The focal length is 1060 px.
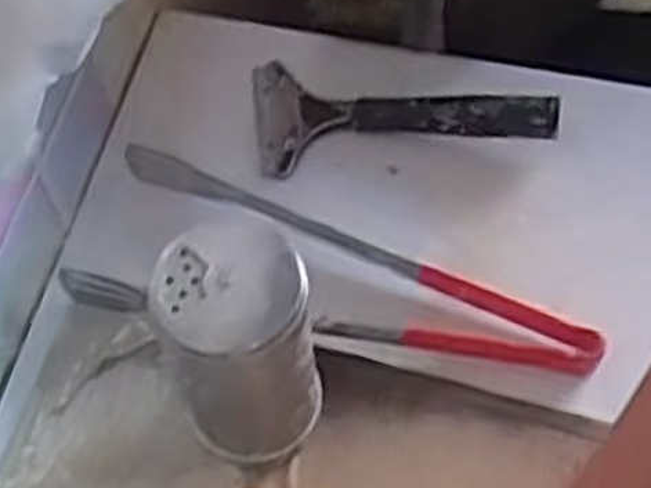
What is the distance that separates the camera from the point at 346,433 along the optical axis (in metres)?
0.64

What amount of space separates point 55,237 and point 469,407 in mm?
295

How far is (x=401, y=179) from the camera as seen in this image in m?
0.74

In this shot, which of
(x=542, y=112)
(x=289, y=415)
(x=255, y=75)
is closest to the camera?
(x=289, y=415)

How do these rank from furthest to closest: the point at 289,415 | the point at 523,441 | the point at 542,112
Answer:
the point at 542,112, the point at 523,441, the point at 289,415

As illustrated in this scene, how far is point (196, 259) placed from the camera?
509 millimetres

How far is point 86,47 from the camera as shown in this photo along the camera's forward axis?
442mm

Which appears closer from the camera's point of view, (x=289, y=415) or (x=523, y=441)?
(x=289, y=415)

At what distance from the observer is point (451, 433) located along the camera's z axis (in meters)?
0.64

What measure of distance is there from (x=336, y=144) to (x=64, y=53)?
0.33 m

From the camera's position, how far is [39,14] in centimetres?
41.4

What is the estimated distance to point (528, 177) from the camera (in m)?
0.74

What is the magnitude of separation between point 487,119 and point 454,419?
0.696ft

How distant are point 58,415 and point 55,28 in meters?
0.29

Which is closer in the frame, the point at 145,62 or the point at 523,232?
the point at 523,232

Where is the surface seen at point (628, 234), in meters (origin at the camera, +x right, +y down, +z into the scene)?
(0.206, -0.006, 0.716)

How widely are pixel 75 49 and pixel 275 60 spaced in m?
0.38

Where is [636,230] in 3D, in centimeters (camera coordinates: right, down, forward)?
(21.1, -0.9, 71.7)

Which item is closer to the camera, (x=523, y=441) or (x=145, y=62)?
(x=523, y=441)

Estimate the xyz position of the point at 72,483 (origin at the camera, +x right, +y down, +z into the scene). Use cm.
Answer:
(-14.9, 14.1, 62.0)

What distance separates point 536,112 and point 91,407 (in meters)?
0.35

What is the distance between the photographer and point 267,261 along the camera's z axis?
1.657ft

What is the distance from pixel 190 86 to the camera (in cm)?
80.5
